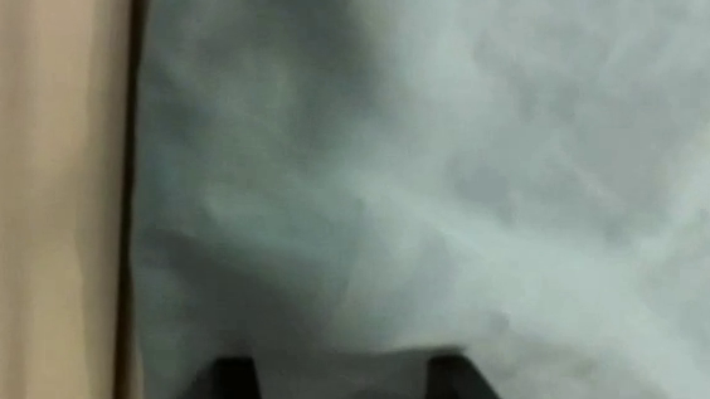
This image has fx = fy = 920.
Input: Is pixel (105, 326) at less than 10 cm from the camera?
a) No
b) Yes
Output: a) No
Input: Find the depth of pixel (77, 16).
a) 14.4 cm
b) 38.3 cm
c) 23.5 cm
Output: a) 14.4 cm
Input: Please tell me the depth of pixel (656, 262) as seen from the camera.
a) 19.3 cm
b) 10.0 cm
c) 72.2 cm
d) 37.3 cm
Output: a) 19.3 cm
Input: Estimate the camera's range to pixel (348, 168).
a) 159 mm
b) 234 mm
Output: a) 159 mm
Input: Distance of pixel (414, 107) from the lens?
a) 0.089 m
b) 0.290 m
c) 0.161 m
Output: c) 0.161 m
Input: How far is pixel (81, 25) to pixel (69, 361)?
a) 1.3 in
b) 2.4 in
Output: b) 2.4 in
